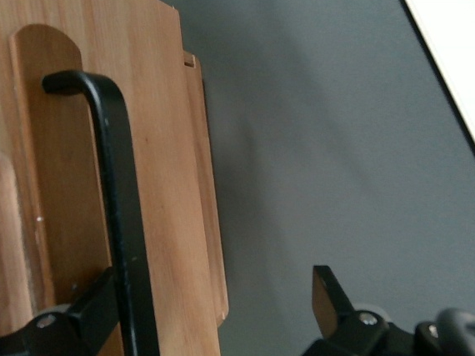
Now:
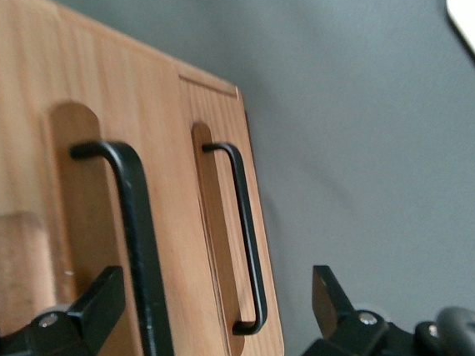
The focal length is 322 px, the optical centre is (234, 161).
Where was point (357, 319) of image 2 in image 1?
on the gripper
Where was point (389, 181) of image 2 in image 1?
[332, 157]
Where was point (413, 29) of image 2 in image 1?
[367, 2]
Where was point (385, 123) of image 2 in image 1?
[332, 99]
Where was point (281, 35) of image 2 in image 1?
[240, 3]
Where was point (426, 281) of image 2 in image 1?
[358, 255]
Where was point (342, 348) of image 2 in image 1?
on the gripper
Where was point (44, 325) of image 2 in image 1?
on the gripper
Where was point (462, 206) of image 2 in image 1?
[398, 185]
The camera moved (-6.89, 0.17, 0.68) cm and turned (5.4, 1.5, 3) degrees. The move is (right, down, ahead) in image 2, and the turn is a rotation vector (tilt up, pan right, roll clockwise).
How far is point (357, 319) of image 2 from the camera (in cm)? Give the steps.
Match in image 1: it moves with the camera, so can't triangulate
Depth by eye ≈ 9.4 cm
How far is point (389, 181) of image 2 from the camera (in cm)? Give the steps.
Match in image 1: (332, 157)
Lens distortion: small
Corrected for the turn = (332, 157) rotated by (-5.4, -1.5, -3) degrees = (324, 182)
Disparity in x = 324 - 389 = -65 px
Pixels from centre = 324 - 234 = 90 px
Depth = (focal length × move right - pixels from centre × move ahead) / disparity = (322 × (-6.89) - 90 × 0.68) / (-65) = (-2218.58 - 61.2) / (-65) = -2279.78 / (-65) = 35.1 cm
